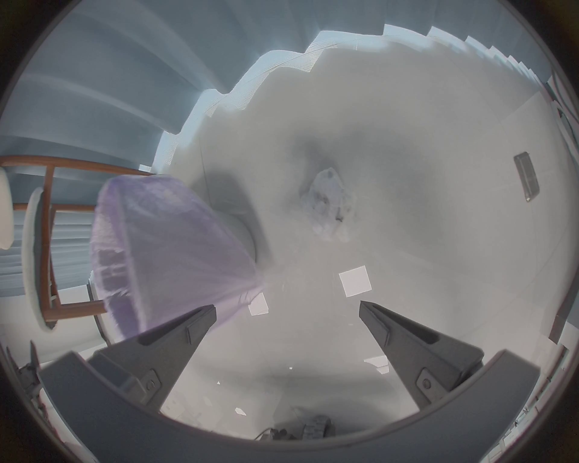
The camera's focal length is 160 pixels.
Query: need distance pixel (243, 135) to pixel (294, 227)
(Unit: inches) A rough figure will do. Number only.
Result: 10
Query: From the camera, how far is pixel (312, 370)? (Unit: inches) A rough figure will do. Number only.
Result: 12
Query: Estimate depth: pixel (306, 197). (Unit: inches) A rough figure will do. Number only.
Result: 11
